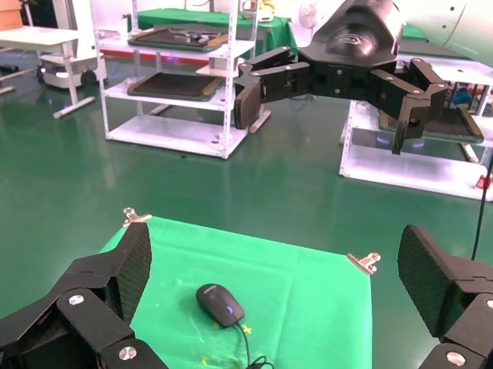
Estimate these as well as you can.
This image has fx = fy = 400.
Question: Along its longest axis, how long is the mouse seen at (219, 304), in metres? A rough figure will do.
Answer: Somewhere around 0.10 metres.

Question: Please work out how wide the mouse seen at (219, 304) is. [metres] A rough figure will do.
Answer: Looks like 0.06 metres.

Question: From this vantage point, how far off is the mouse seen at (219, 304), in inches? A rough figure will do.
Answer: 29 inches or so.

